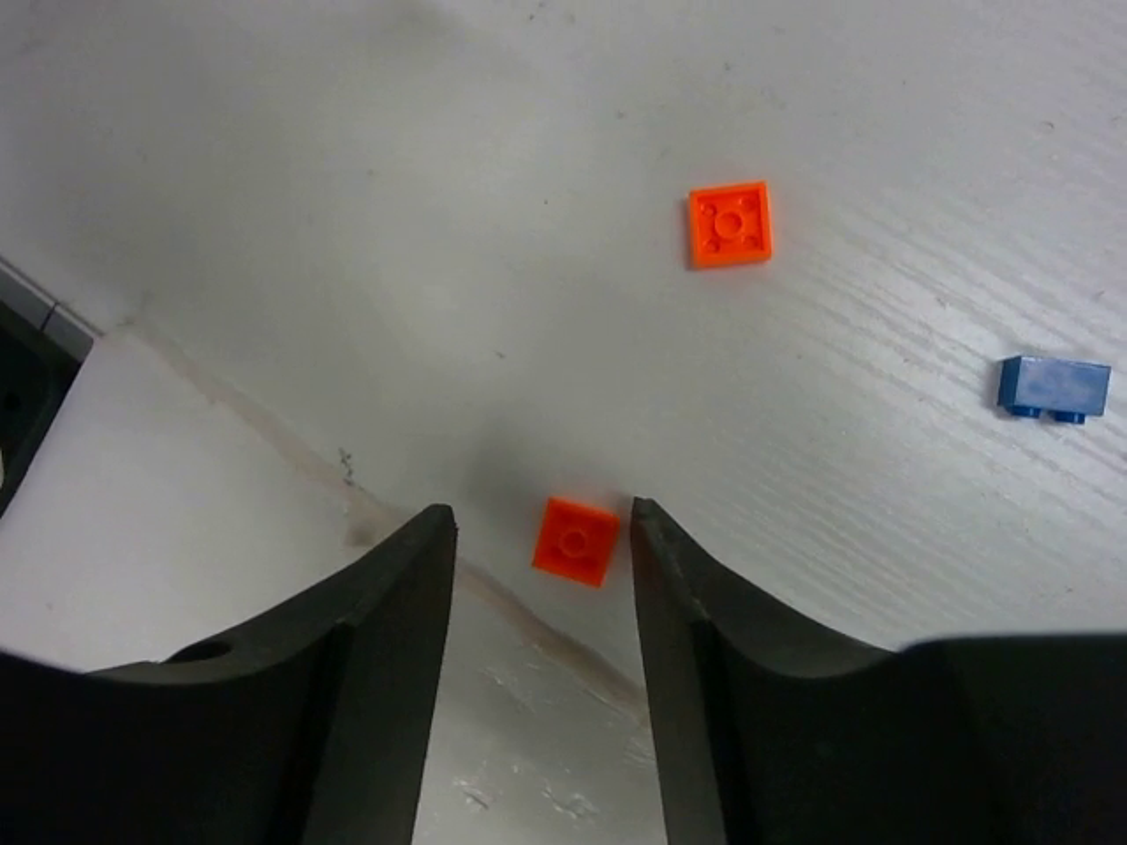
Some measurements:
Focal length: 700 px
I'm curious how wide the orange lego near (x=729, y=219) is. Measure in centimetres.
1.7 cm
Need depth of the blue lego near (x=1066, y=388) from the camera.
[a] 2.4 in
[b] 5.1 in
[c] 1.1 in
b
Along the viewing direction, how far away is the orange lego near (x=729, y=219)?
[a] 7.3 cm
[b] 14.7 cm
b
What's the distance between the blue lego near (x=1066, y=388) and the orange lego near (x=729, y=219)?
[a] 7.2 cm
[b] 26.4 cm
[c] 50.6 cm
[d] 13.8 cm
a
